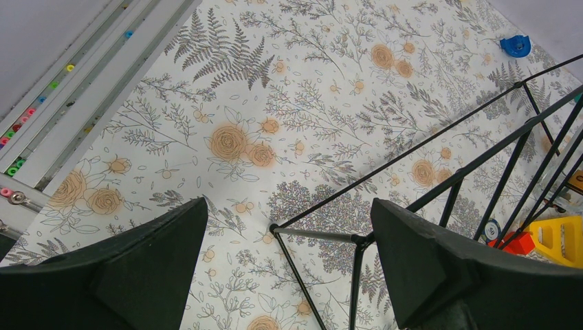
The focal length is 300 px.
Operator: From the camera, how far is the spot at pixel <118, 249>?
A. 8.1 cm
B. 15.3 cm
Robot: A. 8.1 cm
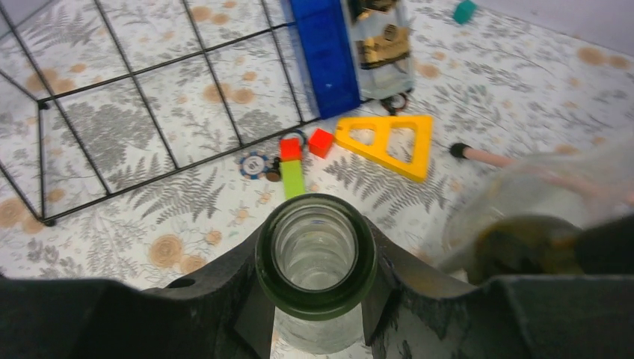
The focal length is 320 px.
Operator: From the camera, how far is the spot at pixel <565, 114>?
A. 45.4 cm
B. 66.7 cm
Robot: A. 45.4 cm
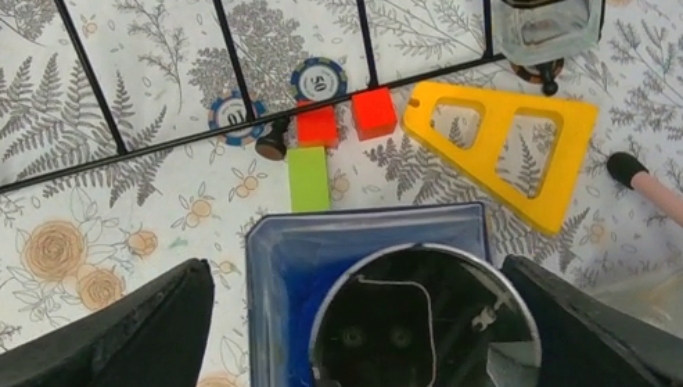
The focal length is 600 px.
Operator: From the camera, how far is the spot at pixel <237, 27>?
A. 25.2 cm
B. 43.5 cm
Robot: B. 43.5 cm
